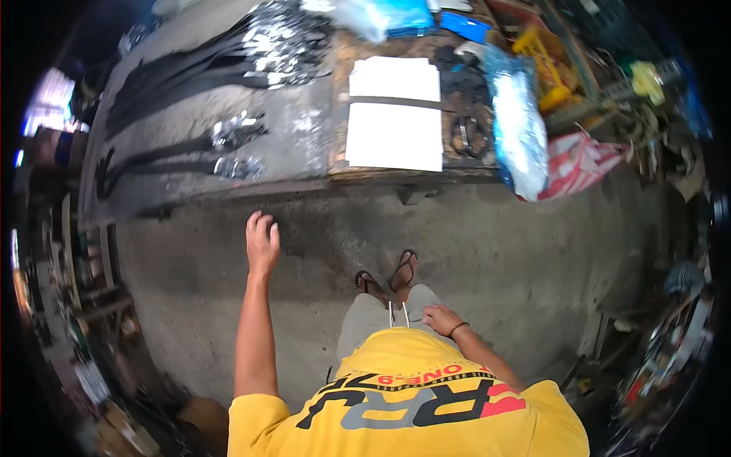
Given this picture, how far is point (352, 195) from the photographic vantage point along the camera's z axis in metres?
1.331

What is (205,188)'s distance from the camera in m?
0.546

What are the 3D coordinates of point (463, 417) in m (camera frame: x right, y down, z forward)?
(0.099, 0.191, 0.169)

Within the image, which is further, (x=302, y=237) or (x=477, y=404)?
(x=302, y=237)

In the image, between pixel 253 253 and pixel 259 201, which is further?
pixel 259 201

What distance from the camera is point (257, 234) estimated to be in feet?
1.574

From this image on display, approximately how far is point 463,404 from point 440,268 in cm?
116.3

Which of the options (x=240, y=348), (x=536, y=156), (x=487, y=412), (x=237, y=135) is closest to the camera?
(x=487, y=412)

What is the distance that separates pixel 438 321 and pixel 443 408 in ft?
1.300

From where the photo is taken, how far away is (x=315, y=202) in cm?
129.0

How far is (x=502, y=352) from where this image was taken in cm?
128.7

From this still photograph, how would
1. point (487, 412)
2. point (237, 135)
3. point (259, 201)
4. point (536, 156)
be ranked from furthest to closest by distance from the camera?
1. point (259, 201)
2. point (237, 135)
3. point (536, 156)
4. point (487, 412)

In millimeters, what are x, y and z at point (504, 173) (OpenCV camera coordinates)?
(339, -148, 494)

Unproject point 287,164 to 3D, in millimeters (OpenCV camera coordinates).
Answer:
(-199, -170, 543)

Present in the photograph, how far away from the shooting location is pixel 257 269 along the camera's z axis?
1.511ft

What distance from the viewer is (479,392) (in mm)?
200

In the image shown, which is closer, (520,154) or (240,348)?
(240,348)

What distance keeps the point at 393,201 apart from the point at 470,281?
0.678 m

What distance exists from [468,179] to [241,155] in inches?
23.97

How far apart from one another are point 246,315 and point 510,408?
1.483 feet

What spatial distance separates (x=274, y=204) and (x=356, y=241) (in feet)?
1.751

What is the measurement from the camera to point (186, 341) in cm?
129.0

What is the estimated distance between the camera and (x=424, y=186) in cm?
128.8
